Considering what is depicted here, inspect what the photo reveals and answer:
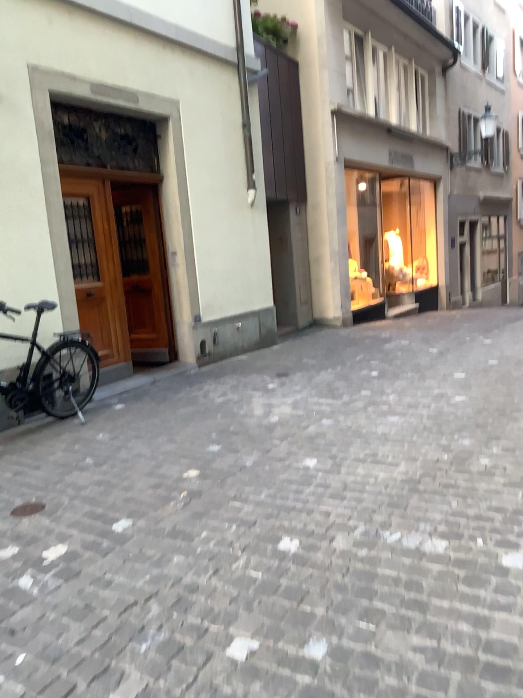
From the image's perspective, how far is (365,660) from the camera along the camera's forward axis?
1.86 meters

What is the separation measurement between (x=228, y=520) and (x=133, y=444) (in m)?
1.48

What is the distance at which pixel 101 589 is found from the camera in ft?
8.02

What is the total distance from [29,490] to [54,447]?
2.50 feet

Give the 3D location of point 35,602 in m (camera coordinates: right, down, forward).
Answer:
(-0.93, 1.08, 2.39)

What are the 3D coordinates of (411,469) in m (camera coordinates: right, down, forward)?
(0.88, 0.74, 3.38)

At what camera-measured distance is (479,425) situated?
400 cm

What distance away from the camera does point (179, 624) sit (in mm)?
2152

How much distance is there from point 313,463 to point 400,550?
119cm

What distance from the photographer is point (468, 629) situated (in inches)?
76.6

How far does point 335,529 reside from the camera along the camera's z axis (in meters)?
2.75

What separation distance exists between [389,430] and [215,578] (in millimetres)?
2067

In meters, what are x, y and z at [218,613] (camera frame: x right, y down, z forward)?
(-0.16, 1.03, 2.19)

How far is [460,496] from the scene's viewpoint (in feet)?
9.63

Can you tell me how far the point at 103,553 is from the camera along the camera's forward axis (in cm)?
274

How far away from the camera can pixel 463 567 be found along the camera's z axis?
2.31 meters

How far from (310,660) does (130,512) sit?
1.53m
